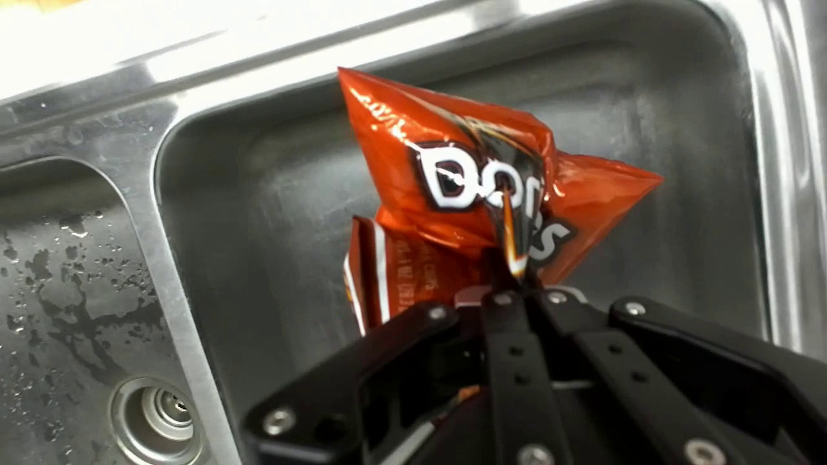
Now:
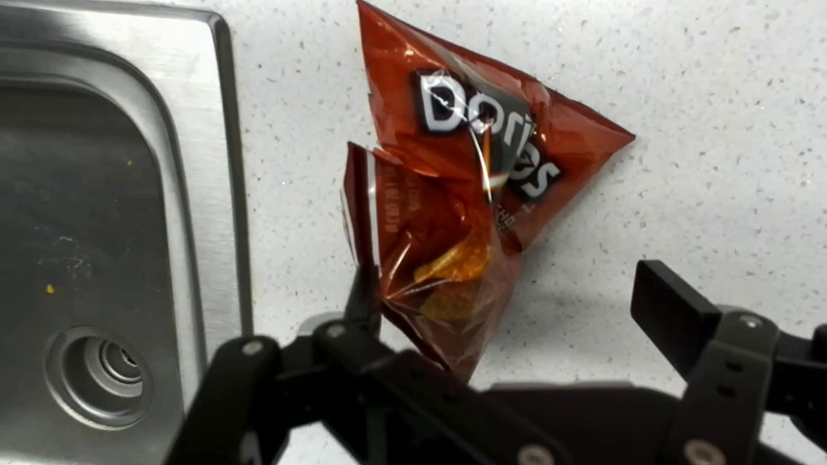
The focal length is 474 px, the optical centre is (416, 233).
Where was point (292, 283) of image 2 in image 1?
out of view
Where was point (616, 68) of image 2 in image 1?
out of view
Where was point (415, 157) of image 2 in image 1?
moved
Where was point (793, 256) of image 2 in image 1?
out of view
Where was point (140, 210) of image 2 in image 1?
hidden
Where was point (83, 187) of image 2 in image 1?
hidden
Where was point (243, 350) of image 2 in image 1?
on the gripper
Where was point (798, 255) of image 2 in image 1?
out of view
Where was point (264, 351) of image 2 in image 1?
on the gripper
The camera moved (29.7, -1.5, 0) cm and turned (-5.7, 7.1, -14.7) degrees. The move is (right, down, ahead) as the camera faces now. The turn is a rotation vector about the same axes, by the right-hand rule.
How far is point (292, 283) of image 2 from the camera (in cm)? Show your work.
Same point in image 1: out of view, so can't triangulate
Depth by eye ≈ 26.7 cm
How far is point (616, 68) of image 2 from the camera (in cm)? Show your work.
Same point in image 1: out of view, so can't triangulate
Depth by eye ≈ 22.0 cm
